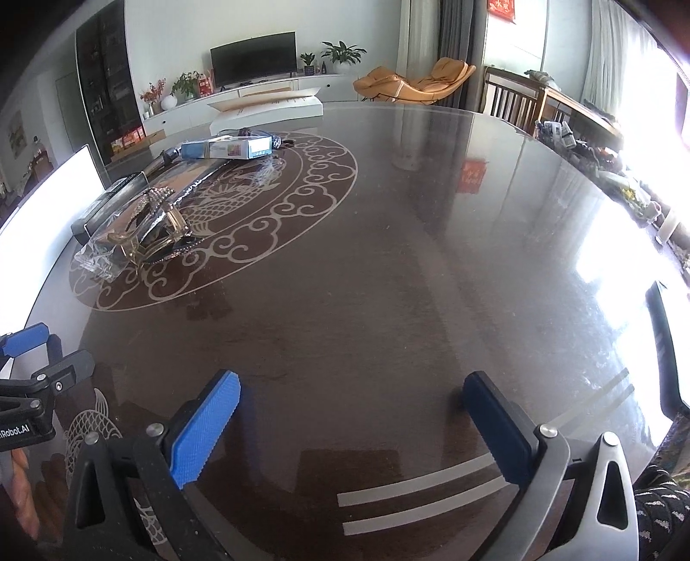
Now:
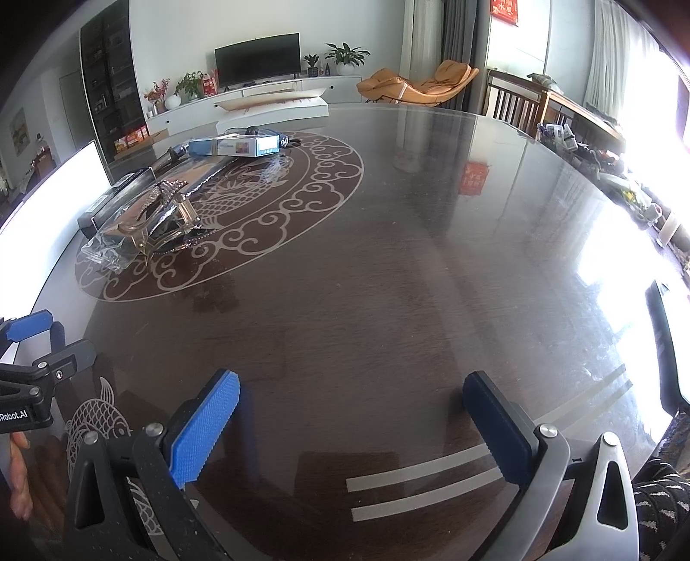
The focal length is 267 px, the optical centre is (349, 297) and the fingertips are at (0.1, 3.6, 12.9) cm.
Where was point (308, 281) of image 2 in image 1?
[300, 291]
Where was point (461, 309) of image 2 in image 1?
[458, 316]
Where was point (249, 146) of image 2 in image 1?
[240, 148]
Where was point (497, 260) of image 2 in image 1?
[495, 264]
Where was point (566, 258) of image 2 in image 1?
[563, 260]
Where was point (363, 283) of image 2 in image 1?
[356, 292]
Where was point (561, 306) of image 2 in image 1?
[560, 312]
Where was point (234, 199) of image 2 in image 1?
[225, 204]
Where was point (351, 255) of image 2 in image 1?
[344, 263]
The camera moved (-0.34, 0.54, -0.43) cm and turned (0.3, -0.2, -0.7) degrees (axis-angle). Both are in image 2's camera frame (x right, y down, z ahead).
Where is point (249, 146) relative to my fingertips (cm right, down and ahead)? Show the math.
Match in image 1: (240, 148)
Lens distortion: too large to triangulate
Depth by eye ~ 23.8 cm
Right of the camera ~ -10.7 cm
Down from the camera ~ -16.2 cm
From the fingertips = (right, down, depth) - fingertips = (-10.7, -16.2, 23.8) - (0.1, 3.6, 12.9) = (-10.8, -19.8, 10.9) cm
Would the fingertips close on that exact spot? no
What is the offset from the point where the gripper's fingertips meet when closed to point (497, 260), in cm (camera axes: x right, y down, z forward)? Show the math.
Match in image 1: (495, 264)
Lens distortion: too large to triangulate
Depth by eye ~ 16.1 cm
Right of the camera ~ 10.2 cm
Down from the camera ~ -2.5 cm
From the fingertips = (right, down, depth) - fingertips = (10.2, -2.5, 16.1) - (0.1, 3.6, 12.9) = (10.1, -6.1, 3.2) cm
Would the fingertips close on that exact spot? no
